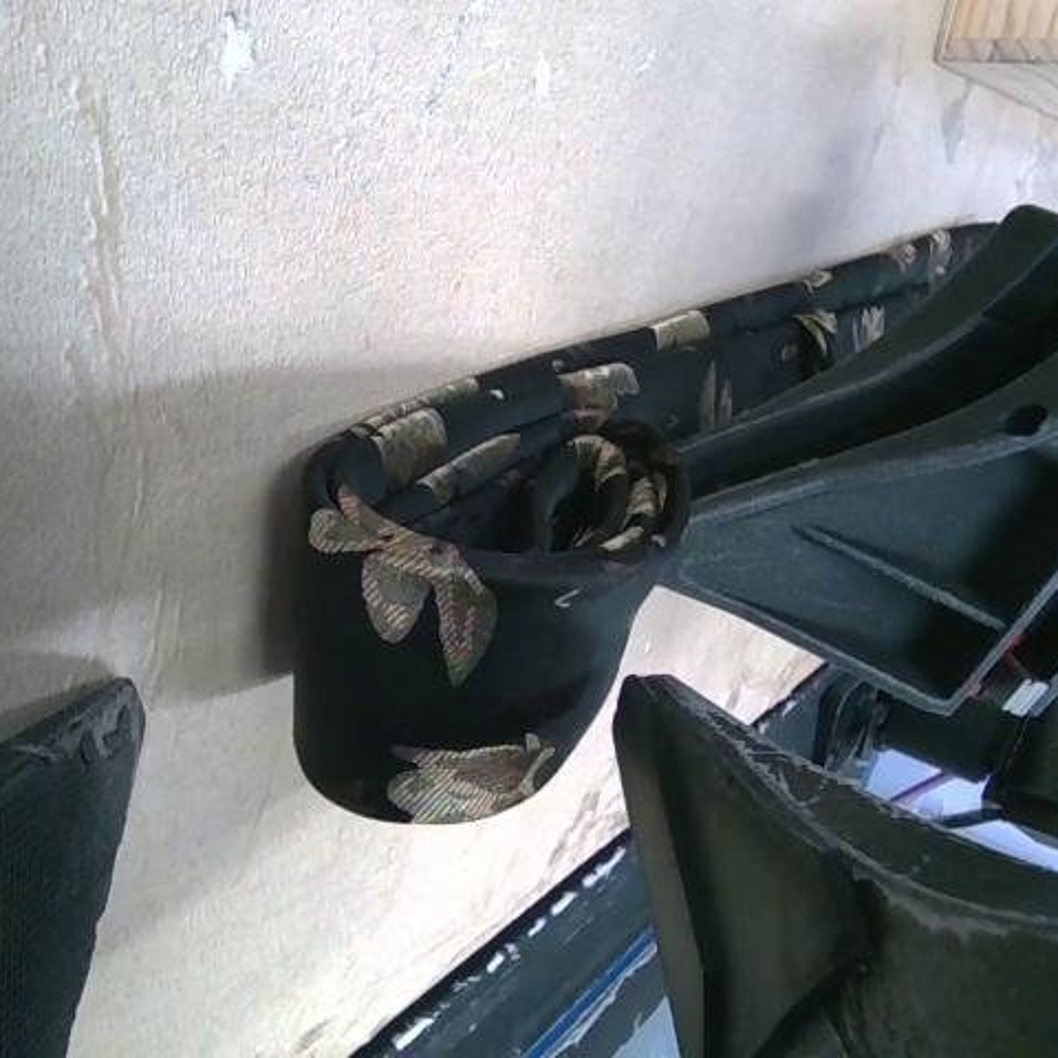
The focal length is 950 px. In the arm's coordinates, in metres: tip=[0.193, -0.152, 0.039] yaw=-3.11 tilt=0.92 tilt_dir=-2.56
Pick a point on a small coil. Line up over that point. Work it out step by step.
Small coil: pixel (457, 618)
Going straight down, the gripper lands at: (390, 695)
Error right in the image ≈ 0.006 m
Error up in the image ≈ 0.014 m
Image right, in the arm's axes = (cos(yaw), sin(yaw)) = (cos(-3.11), sin(-3.11)) = (-1.000, -0.032)
Image up, in the arm's axes = (-sin(yaw), cos(yaw)) = (0.032, -1.000)
Move = error right · image right + error up · image up = 0.006 · (-1.000, -0.032) + 0.014 · (0.032, -1.000) = (-0.006, -0.014) m
New position = tip + move = (0.193, -0.152) + (-0.006, -0.014) = (0.187, -0.166) m
Length of the move = √((-0.006)² + (-0.014)²) = 0.015 m
Already lined up (within 0.02 m)? 0.015 < 0.02, so yes
